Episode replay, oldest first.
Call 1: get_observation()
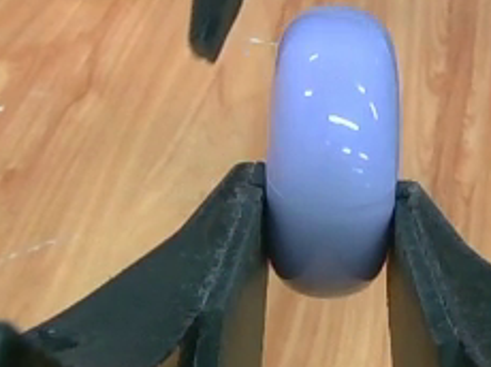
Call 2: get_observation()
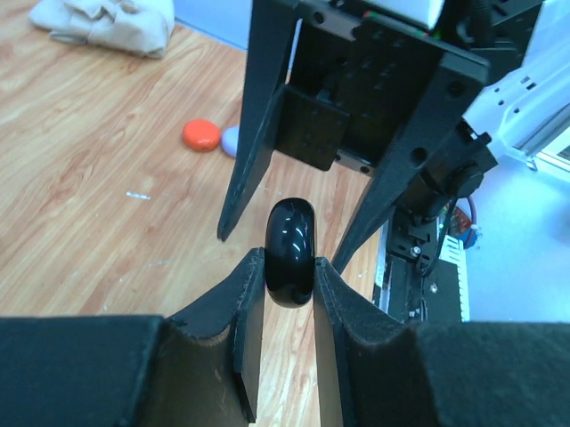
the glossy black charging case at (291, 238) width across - 20 mm
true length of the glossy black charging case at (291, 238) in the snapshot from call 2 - 46 mm
